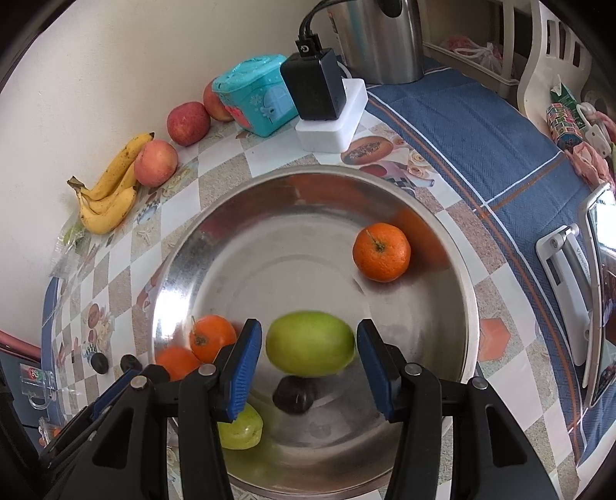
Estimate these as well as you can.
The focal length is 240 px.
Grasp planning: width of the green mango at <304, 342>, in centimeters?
4.6 cm

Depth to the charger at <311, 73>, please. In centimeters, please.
14.2 cm

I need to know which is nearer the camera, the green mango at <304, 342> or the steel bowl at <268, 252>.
the green mango

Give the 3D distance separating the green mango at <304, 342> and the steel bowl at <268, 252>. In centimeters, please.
9.8 cm

